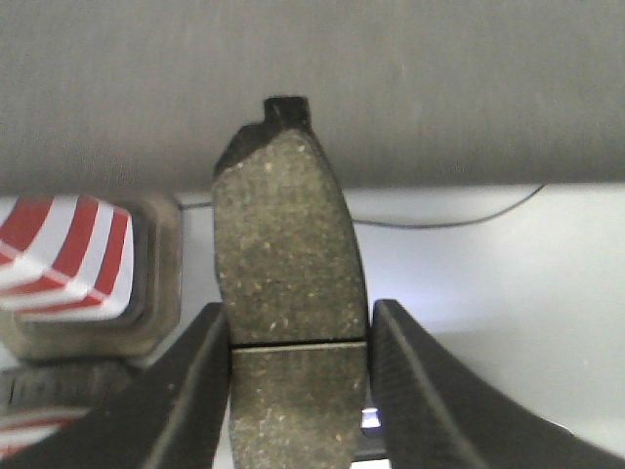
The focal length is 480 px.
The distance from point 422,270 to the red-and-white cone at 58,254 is 72.4 cm.
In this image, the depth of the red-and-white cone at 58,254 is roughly 77.4 cm.
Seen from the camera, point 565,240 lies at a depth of 101.0 cm.
